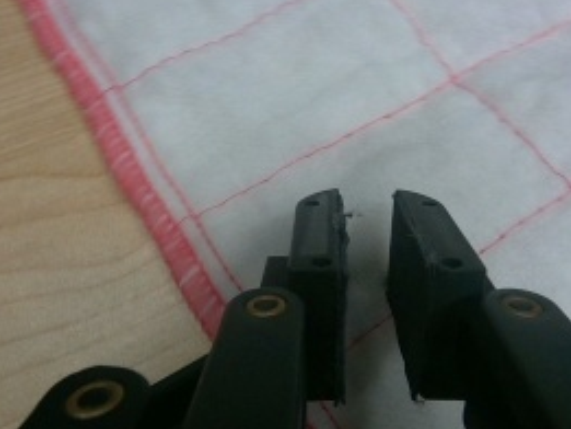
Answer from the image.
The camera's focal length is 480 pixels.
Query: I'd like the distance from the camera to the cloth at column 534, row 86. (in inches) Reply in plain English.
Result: About 5.3 inches from the camera.
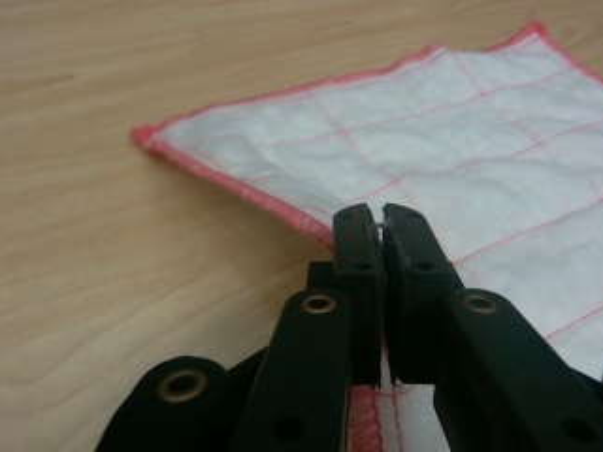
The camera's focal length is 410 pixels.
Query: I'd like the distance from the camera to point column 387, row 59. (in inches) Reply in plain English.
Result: About 10.1 inches from the camera.
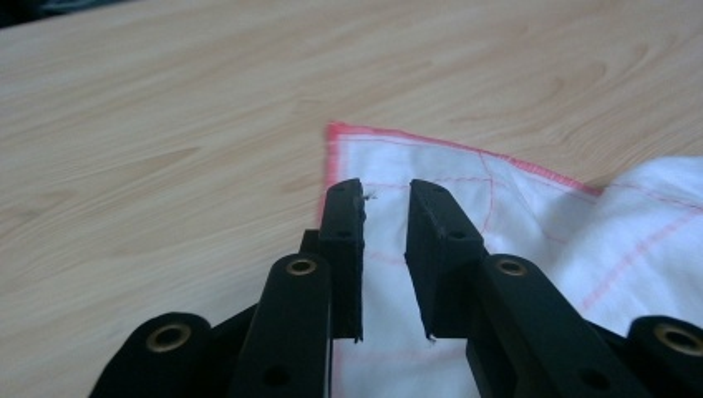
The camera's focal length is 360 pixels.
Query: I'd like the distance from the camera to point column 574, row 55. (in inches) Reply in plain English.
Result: About 10.9 inches from the camera.
